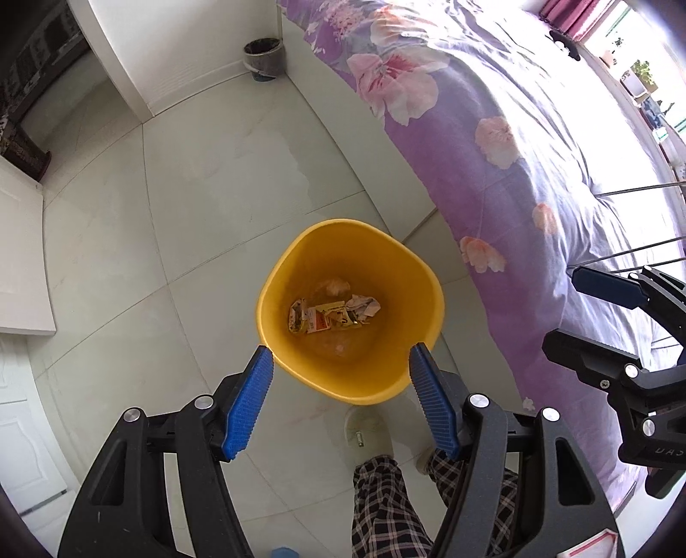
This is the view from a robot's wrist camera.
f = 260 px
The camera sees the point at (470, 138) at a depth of 0.289 metres.
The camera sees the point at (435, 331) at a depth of 0.326 metres.
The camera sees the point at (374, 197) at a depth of 0.721 metres.
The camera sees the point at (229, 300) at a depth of 0.674 metres.
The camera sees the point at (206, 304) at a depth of 0.664 metres.
